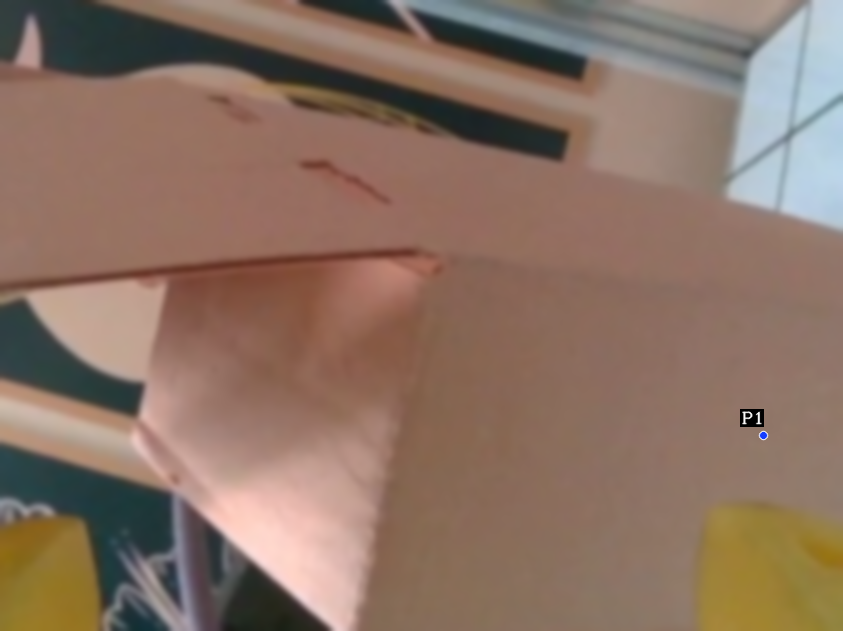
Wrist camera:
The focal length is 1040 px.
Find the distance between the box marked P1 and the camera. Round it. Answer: Roughly 12 cm.
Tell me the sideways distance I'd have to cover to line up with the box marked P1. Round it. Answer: Right 4 cm.
